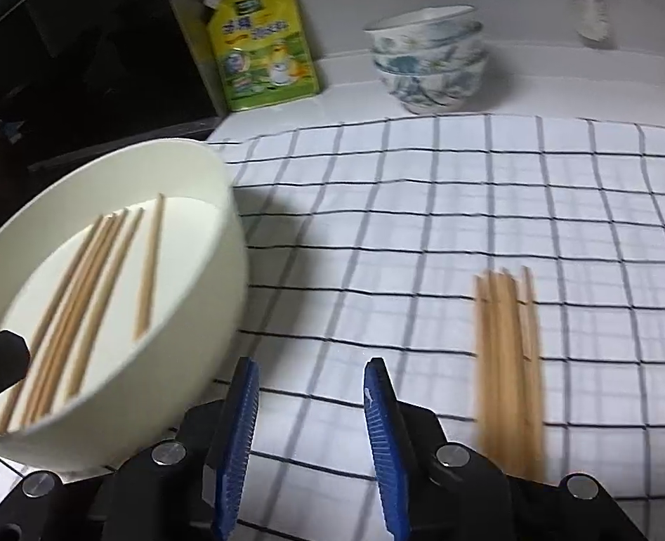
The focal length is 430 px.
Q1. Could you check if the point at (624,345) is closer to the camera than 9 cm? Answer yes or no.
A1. no

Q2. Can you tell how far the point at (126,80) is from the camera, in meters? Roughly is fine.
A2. 0.52

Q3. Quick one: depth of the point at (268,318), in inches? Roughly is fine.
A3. 11

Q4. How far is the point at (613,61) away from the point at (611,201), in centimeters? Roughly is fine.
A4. 26

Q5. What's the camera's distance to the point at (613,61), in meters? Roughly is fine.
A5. 0.40

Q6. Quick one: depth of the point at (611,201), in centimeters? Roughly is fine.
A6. 28

